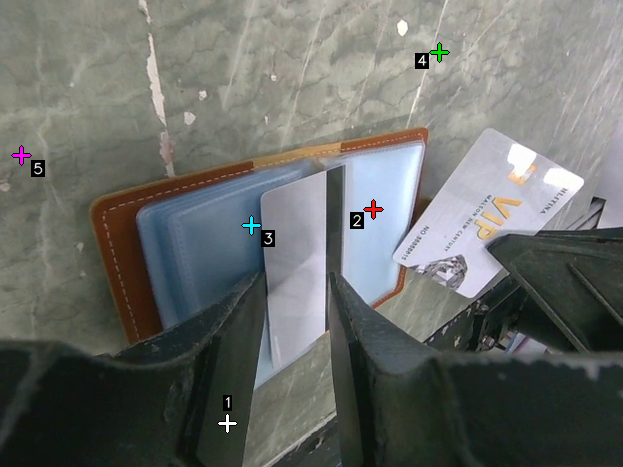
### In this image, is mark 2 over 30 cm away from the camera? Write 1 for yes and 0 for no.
0

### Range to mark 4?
About 19.8 cm.

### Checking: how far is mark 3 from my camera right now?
About 14.1 cm.

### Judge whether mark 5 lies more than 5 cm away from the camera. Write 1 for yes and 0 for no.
1

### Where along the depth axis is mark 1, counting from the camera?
About 7.9 cm.

